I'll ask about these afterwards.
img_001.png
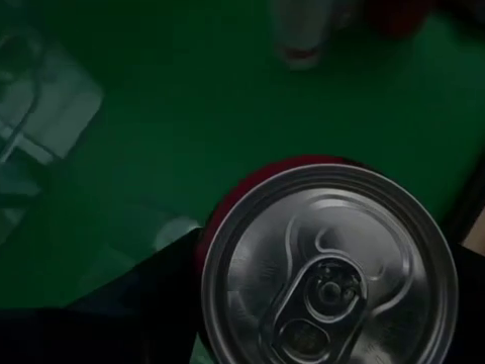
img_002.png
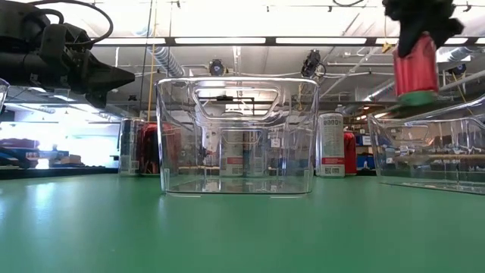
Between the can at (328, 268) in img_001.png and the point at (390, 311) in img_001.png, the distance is 1.5 centimeters.
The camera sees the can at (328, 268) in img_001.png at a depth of 6.3 centimeters.
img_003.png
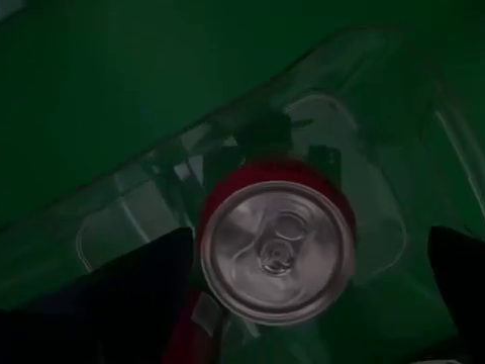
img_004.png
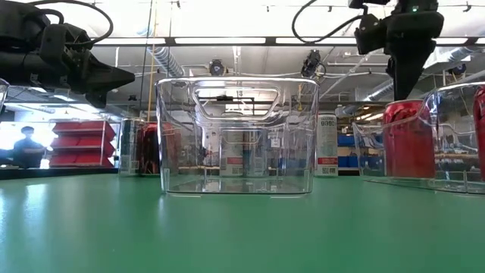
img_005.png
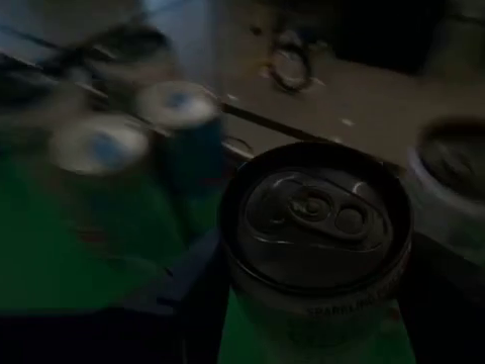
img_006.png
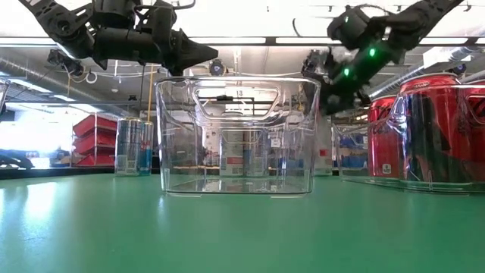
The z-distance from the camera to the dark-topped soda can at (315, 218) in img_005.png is 8.3 centimeters.
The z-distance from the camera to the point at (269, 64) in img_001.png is 35.1 centimeters.
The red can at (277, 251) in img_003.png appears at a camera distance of 13.3 centimeters.
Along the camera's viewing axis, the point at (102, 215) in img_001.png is 36.5 centimeters out.
